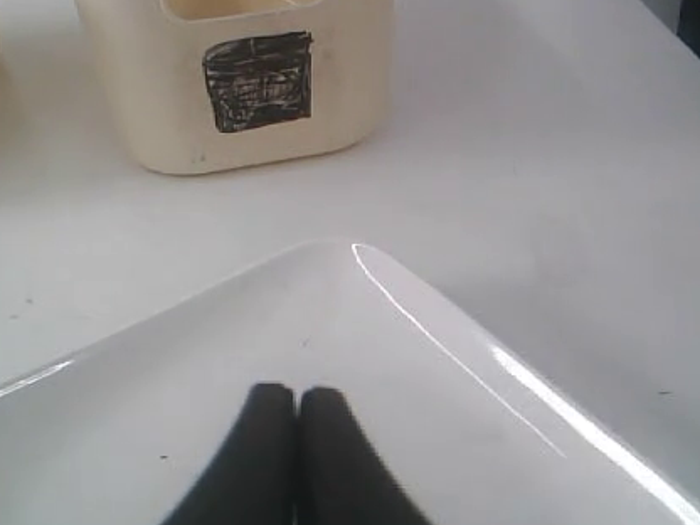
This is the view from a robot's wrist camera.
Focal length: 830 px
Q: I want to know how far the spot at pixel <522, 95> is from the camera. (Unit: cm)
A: The depth is 52.5 cm.
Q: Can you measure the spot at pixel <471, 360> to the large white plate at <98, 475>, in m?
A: It's about 0.154 m.
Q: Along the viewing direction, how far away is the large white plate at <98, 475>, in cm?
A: Approximately 31.4 cm.
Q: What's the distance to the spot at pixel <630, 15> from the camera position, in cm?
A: 60.3 cm from the camera.
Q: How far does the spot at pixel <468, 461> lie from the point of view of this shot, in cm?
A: That's 31.3 cm.
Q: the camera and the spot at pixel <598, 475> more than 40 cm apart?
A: no
